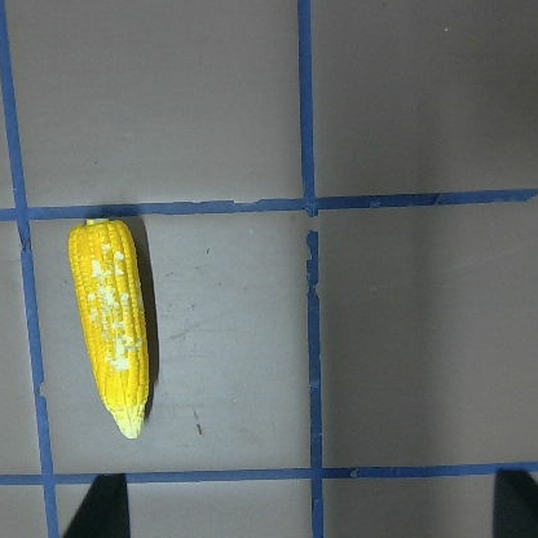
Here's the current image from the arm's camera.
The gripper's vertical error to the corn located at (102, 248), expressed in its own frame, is 4 cm up.
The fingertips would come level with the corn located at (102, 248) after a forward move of 30 cm.
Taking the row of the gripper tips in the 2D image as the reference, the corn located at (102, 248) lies above it.
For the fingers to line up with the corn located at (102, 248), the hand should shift 13 cm to the left.
